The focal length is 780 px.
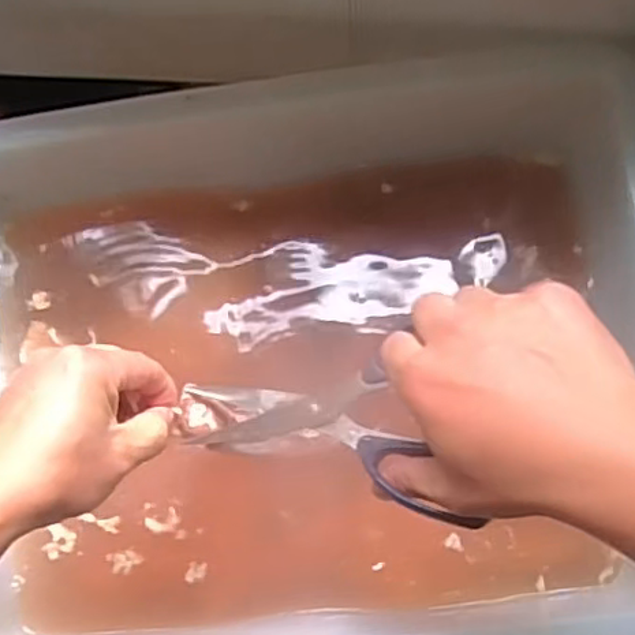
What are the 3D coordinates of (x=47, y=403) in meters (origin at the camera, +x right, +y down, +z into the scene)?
(-0.126, 0.042, 0.359)

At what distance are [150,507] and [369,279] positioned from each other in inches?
9.20

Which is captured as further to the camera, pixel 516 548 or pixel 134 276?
pixel 134 276

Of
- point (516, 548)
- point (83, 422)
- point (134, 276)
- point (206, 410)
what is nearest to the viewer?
point (83, 422)

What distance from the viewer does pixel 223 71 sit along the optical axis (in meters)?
0.617

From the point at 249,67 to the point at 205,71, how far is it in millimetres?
33

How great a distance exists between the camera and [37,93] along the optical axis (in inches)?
26.72

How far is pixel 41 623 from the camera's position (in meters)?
0.545

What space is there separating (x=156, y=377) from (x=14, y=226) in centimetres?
25.2

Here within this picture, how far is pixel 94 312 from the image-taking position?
0.609 m

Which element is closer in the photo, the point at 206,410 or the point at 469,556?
the point at 206,410

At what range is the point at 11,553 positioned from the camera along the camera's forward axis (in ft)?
1.817

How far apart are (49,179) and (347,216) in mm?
221

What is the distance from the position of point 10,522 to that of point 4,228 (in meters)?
0.317

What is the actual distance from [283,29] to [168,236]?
0.545ft

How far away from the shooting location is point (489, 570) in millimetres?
540

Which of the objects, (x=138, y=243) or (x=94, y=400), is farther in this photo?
(x=138, y=243)

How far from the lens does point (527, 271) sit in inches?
23.88

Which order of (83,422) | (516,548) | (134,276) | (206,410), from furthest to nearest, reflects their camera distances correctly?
(134,276) → (516,548) → (206,410) → (83,422)

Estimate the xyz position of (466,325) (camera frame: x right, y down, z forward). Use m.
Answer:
(0.062, 0.006, 0.336)

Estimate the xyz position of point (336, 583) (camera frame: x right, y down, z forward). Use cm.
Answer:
(1.4, 19.7, 54.9)

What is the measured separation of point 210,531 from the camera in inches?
21.99

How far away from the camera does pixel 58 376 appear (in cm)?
36.5
